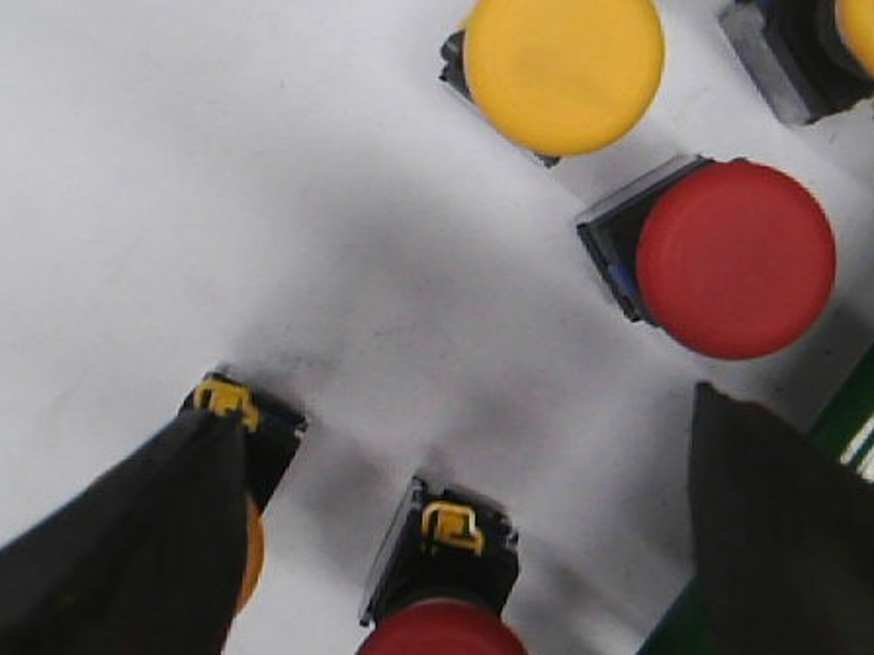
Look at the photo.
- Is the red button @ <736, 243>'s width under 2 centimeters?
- no
